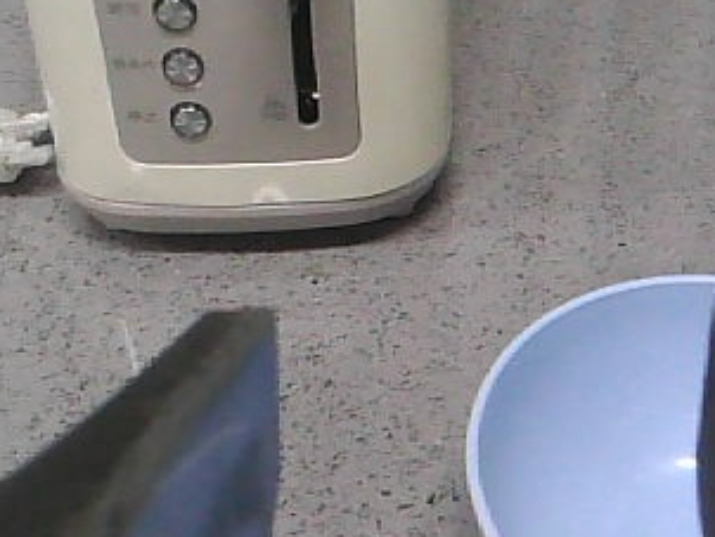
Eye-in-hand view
So how far away from us is the spot at pixel (633, 126) in this picture? (in centimetres) Answer in JSON.
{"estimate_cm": 50.6}
So how far away from us is the spot at pixel (337, 303) in this picture? (in centimetres) Answer in JSON.
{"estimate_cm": 42.5}
So how far away from us is the spot at pixel (8, 334) in this picture? (in centimetres) Answer in JSON.
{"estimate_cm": 42.4}
So how far away from us is the spot at pixel (690, 192) in this picture? (in centimetres) Answer in JSON.
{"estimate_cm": 46.4}
So how far away from us is the spot at pixel (396, 119) in this picture? (in centimetres) Answer in JSON.
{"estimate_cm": 41.5}
So how far away from us is the spot at pixel (62, 214) in this picture? (in centimetres) Answer in JSON.
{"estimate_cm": 47.8}
depth of the spot at pixel (316, 386)
(in centimetres) Answer in JSON.
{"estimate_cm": 39.3}
